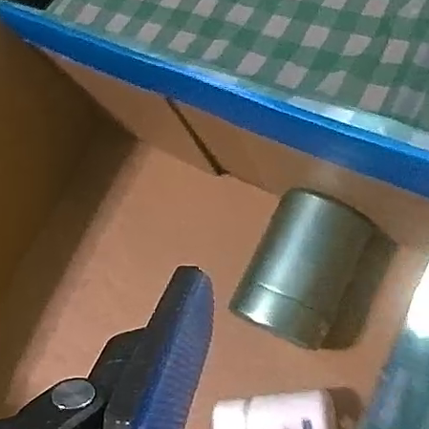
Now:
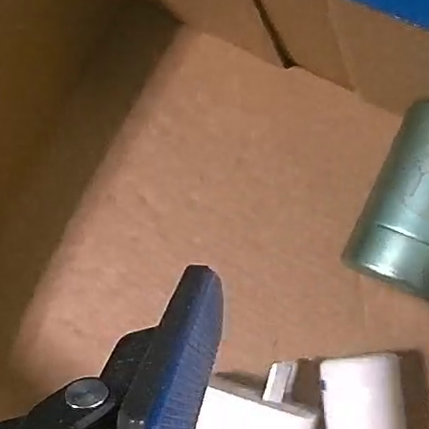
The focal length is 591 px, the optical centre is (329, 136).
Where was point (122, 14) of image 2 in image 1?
[89, 131]
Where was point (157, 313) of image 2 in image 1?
hidden
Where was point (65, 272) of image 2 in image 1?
[47, 340]
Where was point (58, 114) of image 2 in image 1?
[40, 212]
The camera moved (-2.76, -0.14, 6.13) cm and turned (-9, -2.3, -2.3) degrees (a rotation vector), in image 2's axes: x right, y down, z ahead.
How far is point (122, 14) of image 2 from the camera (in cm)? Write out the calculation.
Match in image 1: (89, 131)
Lens distortion: too large to triangulate
Depth: about 26.8 cm
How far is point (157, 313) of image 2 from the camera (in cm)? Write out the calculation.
Match in image 1: hidden, so can't triangulate
Depth: about 22.7 cm
